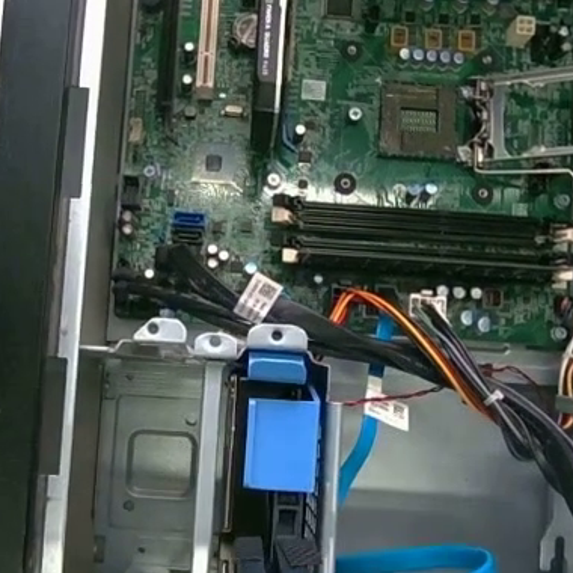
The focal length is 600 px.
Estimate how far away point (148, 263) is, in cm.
31.6
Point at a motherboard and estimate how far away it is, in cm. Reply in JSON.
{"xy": [388, 148], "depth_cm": 32.1}
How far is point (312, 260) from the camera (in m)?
0.30
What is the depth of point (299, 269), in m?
0.32
